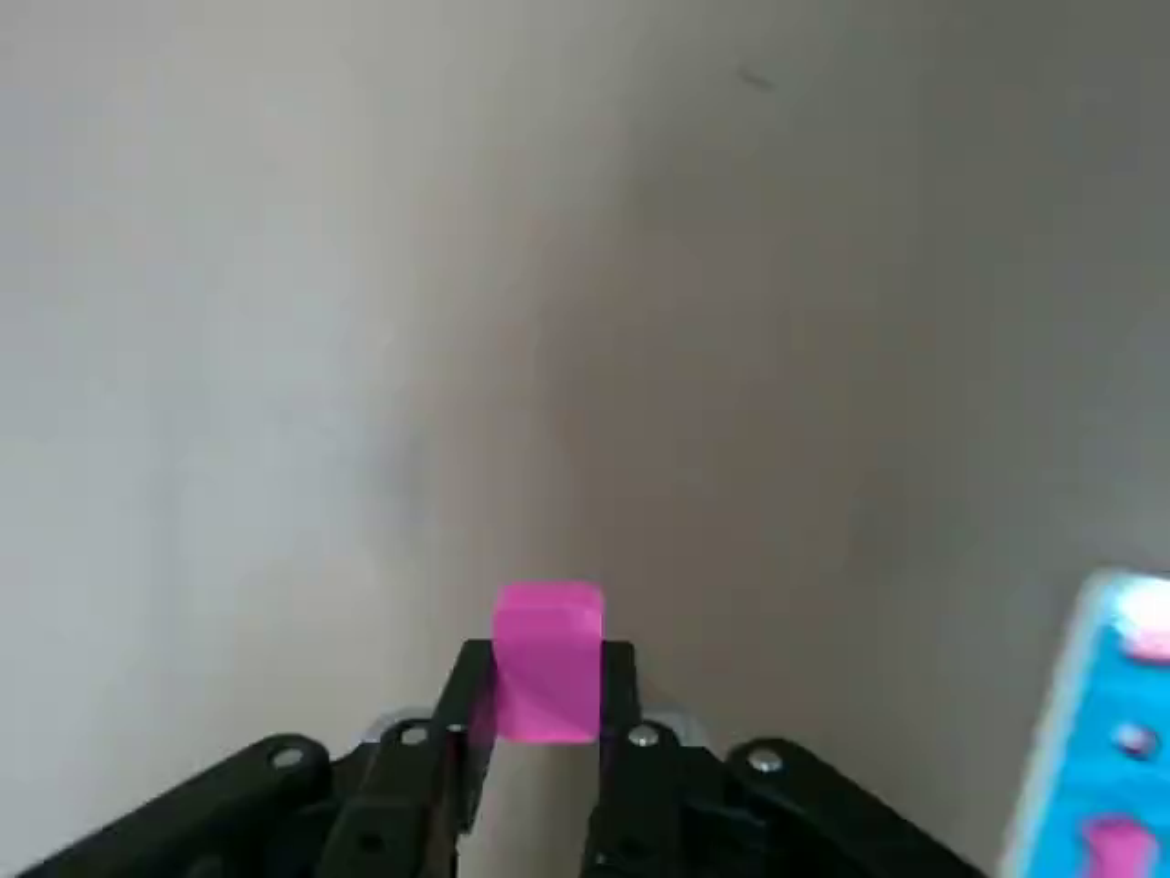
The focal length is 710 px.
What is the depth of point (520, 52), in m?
0.183
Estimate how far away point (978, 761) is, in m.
0.224
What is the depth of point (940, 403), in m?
0.200
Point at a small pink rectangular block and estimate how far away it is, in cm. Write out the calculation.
Pixel: (545, 622)
Edge pixels: (547, 582), (547, 741)
Apparent span = 741 - 582 = 159 px
Real span: about 3.4 cm
Depth = focal length * real span / apparent span = 710 * 3.4 / 159 = 15.2 cm
